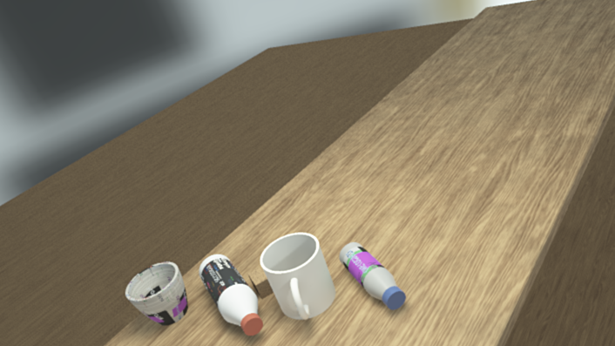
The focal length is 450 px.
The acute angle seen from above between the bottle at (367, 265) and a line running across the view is 67°.
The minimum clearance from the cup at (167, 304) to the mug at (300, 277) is 0.156 m.
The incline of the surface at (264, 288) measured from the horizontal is 90°.
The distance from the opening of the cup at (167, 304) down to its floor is 0.075 m.
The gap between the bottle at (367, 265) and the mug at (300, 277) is 0.028 m.
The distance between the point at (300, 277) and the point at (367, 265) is 0.104 m.
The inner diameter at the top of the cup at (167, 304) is 0.082 m.
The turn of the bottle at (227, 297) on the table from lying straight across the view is 61°.
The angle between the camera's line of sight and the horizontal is 26°.
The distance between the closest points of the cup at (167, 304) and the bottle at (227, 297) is 0.029 m.
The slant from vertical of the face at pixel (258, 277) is 89°.
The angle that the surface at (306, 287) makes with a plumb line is 0°.
